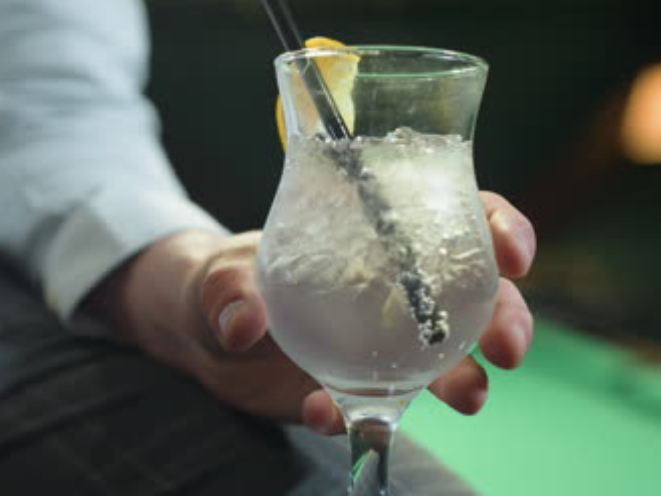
Estimate how far the shirt cuff near x=109, y=243 lies from the lemon slice near x=334, y=83 in the physical scene.
20.3 centimetres
Distance of the shirt cuff from the lens?
67.8 centimetres
distance from camera to the lemon slice?
50.6 centimetres
how far away is the surface at x=368, y=141 from the camera in this shot
49.8 centimetres
Estimate the camera's range to the glass rim.
50.5 centimetres
Is the gap between the camera and the surface at x=398, y=59 smaller than 100 centimetres? (yes/no)
Yes
How far does the camera sit from the surface at x=455, y=159?
50.6 centimetres
How far do you reckon the glass rim near x=388, y=49 is from the surface at x=455, y=159?
4.5 centimetres
